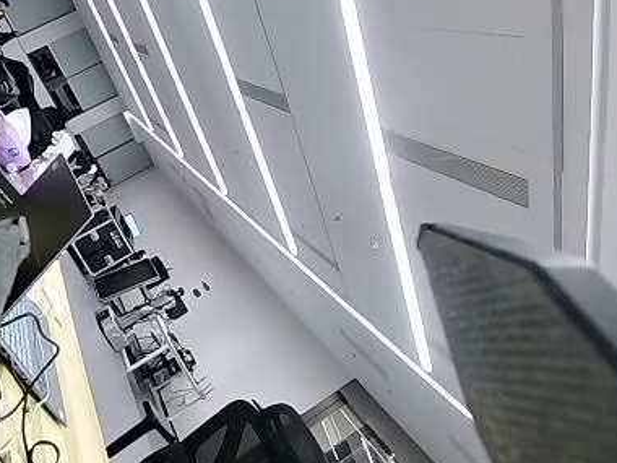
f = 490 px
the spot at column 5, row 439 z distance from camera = 57 cm
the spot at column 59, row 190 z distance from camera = 81 cm
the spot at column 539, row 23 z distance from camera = 208 cm
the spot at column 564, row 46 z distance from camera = 203 cm
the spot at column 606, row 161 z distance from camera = 211 cm
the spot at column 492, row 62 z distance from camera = 234 cm
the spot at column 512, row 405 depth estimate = 7 cm
